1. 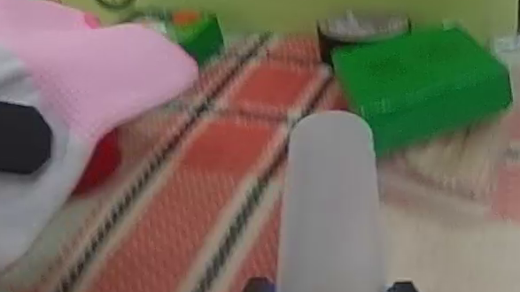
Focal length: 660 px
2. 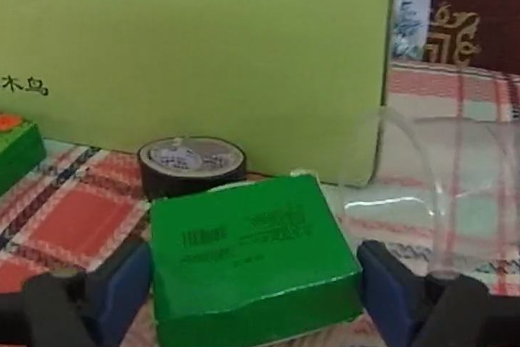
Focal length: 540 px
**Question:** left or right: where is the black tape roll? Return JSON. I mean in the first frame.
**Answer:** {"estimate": "right"}

